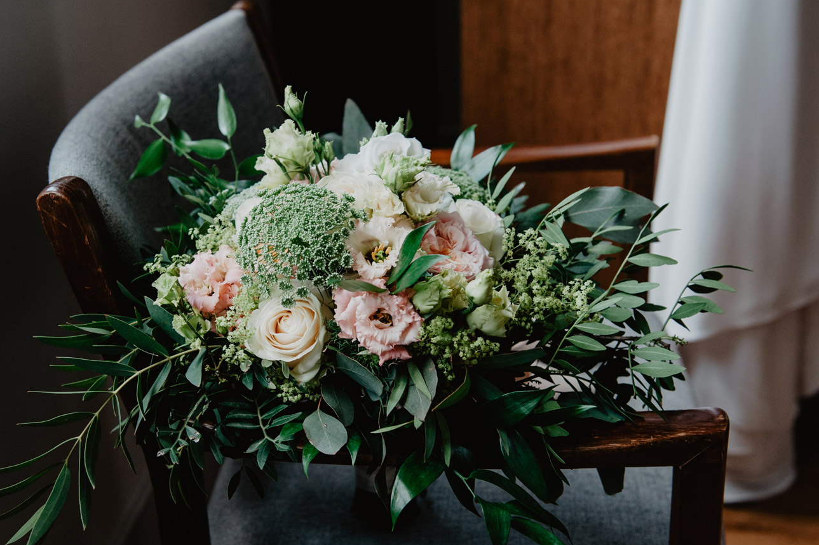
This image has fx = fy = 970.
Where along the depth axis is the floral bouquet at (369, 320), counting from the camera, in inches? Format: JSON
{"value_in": 26.7}
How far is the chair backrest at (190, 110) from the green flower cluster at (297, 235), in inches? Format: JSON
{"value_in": 16.0}
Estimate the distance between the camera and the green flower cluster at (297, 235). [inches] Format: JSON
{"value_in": 26.6}
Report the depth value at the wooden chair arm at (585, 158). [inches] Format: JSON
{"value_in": 45.7}
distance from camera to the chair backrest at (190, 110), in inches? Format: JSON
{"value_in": 40.2}
